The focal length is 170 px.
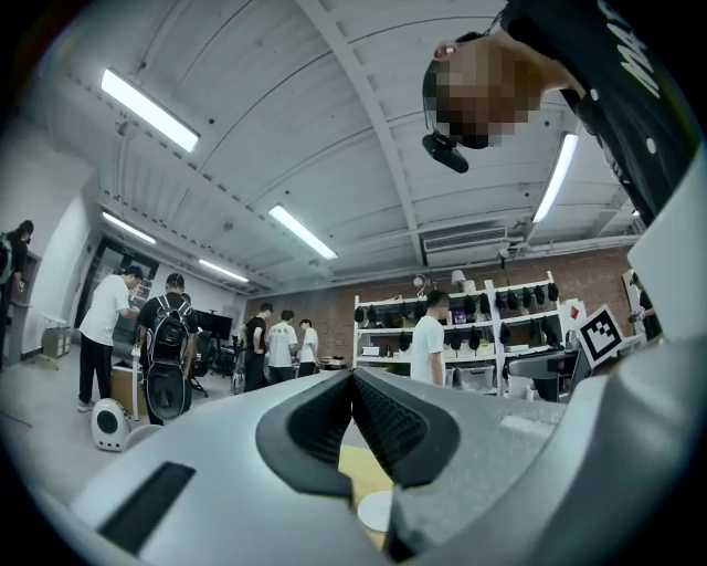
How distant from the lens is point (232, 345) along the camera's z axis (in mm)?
4687

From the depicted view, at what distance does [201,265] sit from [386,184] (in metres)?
4.80

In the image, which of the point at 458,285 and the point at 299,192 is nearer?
the point at 299,192

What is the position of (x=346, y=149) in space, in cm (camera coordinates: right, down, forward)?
(-6.2, -135.7, 140.5)

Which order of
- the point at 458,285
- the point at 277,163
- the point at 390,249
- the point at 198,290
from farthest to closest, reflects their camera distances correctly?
the point at 198,290
the point at 390,249
the point at 458,285
the point at 277,163

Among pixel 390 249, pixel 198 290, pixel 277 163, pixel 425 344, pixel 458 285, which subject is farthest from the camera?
pixel 198 290

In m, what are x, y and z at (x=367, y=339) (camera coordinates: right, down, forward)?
(0.280, 1.041, 3.068)

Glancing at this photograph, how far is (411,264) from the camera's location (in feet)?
11.24

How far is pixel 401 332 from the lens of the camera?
2.31m

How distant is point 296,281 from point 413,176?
12.714 feet

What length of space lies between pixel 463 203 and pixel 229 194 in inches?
125.89

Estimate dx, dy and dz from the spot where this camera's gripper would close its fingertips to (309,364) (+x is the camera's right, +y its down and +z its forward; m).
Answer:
(-0.731, 1.293, 2.527)

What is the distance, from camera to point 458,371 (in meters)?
1.79

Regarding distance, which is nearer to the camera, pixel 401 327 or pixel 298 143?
pixel 298 143

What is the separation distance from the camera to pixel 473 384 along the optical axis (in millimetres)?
1649

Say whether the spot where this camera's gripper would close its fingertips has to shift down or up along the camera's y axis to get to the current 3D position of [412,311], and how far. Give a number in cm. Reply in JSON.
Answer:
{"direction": "down", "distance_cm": 33.7}

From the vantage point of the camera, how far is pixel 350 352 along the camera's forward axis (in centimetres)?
322.5

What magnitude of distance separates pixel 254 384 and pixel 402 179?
3.35 metres

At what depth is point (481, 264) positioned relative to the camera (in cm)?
255.2

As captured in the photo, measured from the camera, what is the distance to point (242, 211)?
2.05m

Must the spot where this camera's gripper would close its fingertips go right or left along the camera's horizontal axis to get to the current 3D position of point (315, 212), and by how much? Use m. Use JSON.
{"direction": "left", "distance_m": 0.538}

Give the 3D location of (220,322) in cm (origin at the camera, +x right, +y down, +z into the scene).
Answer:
(-418.6, 118.1, 443.1)

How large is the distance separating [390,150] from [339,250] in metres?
1.92

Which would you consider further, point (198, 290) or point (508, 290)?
point (198, 290)

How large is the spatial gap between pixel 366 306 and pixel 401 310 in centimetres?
58.9

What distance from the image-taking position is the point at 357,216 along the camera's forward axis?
2.30m

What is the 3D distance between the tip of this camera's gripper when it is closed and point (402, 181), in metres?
1.89
